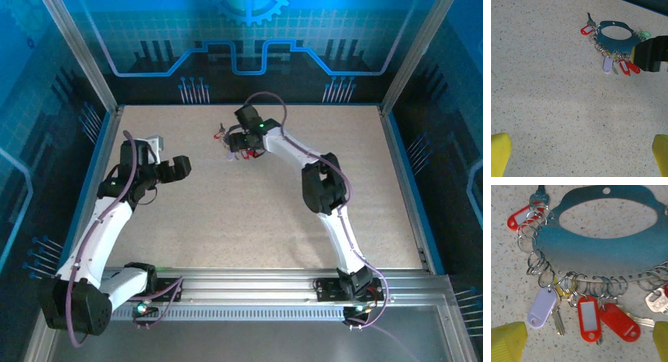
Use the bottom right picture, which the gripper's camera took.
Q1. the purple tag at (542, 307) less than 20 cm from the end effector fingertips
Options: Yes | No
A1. Yes

